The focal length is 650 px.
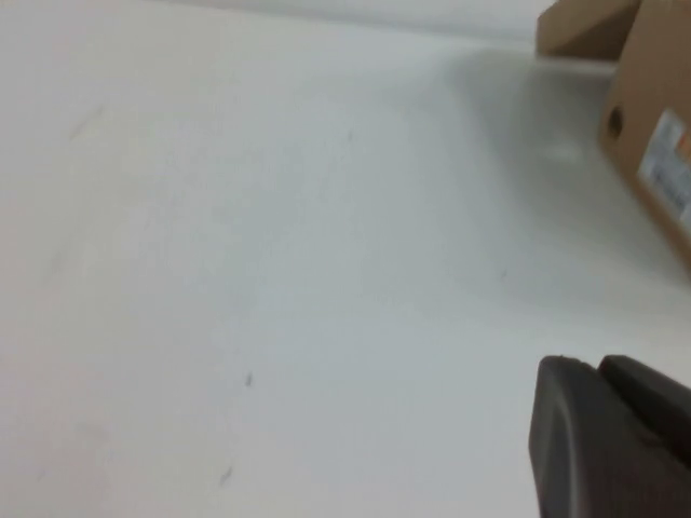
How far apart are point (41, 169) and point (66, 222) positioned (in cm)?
6.2

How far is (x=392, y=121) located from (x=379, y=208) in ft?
0.441

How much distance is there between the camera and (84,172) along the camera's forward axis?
1.357 feet

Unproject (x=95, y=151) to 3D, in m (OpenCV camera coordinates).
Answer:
(-0.162, -0.080, 0.435)

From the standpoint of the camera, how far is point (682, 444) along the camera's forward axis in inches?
3.45

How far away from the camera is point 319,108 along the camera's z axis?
20.84 inches

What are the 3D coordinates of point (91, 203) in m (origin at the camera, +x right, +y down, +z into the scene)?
(-0.148, -0.041, 0.388)

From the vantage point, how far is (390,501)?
0.834ft

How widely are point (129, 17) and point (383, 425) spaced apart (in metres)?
0.517

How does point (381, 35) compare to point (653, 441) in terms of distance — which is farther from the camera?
point (381, 35)

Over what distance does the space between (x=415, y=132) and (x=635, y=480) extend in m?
0.466

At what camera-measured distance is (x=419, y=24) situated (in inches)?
28.71

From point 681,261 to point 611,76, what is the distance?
13.05 inches

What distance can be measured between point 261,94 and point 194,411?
0.331 m

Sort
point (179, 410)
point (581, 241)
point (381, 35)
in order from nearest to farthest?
point (179, 410)
point (581, 241)
point (381, 35)

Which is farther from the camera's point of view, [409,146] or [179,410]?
[409,146]

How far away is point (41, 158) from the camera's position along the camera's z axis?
42.0 cm

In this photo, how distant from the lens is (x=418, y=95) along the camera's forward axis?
22.72 inches

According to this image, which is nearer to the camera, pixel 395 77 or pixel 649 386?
pixel 649 386

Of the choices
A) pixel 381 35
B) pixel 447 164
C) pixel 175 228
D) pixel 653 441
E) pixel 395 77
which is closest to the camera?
pixel 653 441

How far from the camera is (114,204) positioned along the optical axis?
0.390m

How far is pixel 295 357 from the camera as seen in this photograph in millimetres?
309

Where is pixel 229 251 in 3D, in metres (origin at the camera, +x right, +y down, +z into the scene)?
(-0.063, -0.012, 0.368)
